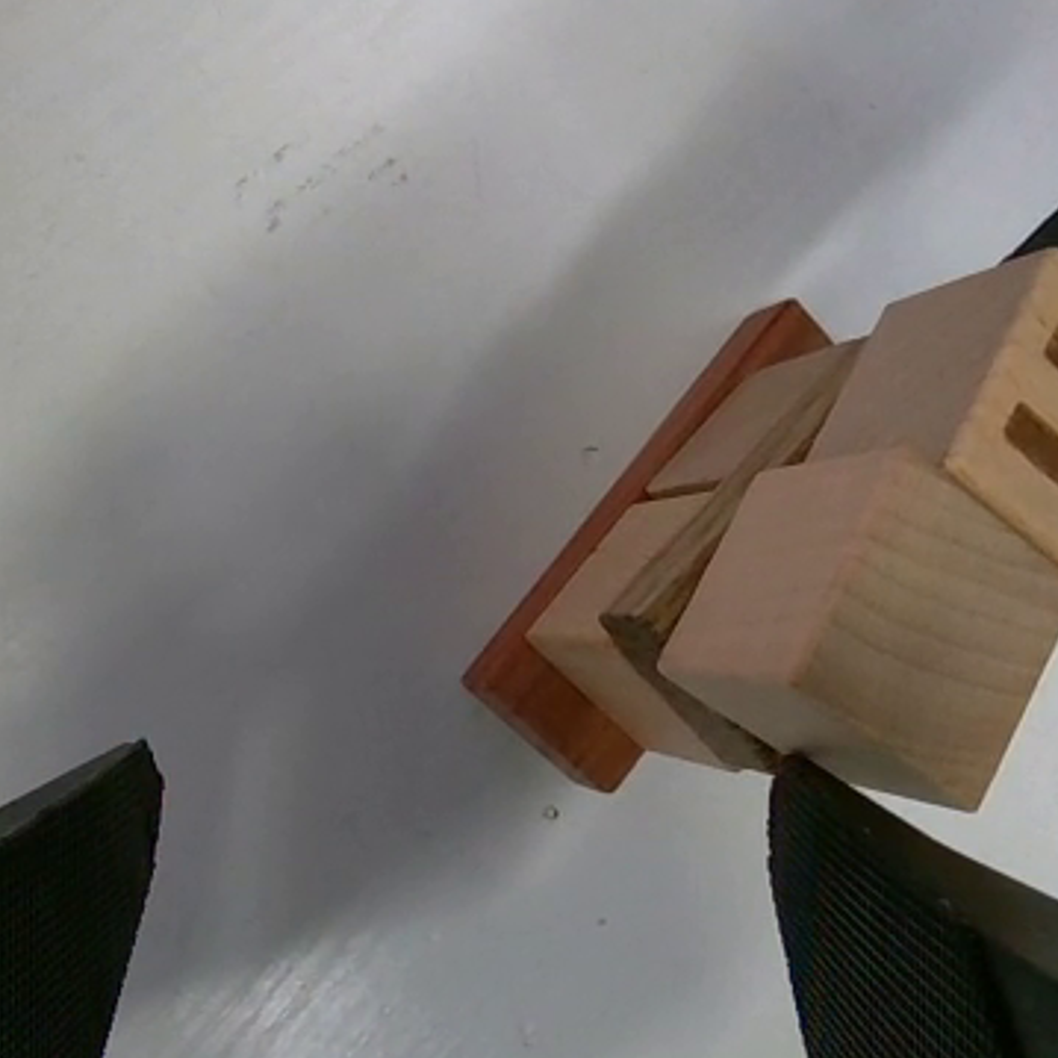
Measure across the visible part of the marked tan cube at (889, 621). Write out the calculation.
Real span ≈ 3.9 cm
Edges: (724, 539), (1030, 692)
Apparent span = √((1030 − 724)² + (692 − 539)²) = 342 px
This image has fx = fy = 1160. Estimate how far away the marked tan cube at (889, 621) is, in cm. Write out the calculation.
Distance from the camera = focal length × real span / apparent span = 1160 × 3.9 / 342 = 13.2 cm
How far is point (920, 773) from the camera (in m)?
0.123
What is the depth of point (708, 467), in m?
0.175
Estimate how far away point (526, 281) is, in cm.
20.0
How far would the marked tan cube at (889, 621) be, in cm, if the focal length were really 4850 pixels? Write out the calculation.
Distance from the camera = focal length × real span / apparent span = 4850 × 3.9 / 342 = 55.3 cm
